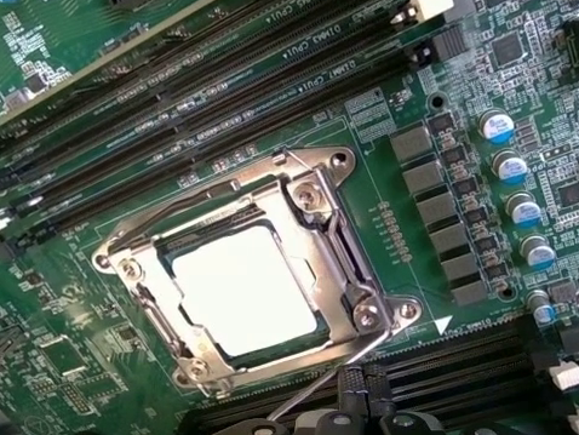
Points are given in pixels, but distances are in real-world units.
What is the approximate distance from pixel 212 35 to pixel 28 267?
0.377 ft

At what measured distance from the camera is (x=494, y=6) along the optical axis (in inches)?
4.79

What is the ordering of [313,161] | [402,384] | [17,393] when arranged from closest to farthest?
[313,161] → [402,384] → [17,393]

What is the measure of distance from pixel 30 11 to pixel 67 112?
30 millimetres

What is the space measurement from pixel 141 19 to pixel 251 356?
0.116m

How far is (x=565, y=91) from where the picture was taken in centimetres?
12.6

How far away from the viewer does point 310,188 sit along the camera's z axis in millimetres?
144

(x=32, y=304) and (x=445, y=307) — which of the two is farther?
(x=32, y=304)

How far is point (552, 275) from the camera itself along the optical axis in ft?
0.476

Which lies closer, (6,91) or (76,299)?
(6,91)

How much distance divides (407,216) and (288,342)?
0.062m

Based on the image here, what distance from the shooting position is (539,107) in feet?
0.421

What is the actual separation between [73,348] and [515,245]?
0.569 ft

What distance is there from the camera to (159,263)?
0.164m

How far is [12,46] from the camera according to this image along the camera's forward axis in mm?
154

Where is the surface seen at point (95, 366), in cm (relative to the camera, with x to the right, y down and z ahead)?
(-8.0, 6.2, 19.9)

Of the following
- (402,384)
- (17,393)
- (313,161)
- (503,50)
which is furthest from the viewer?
(17,393)

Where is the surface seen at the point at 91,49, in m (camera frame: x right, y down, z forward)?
(-0.059, -0.050, 0.149)

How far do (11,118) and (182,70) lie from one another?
0.156 feet

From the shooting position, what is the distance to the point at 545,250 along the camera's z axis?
0.134 m

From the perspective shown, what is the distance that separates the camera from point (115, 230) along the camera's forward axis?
171mm

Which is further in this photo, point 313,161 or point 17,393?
point 17,393

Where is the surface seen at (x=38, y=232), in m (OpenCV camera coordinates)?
(-0.085, 0.005, 0.167)
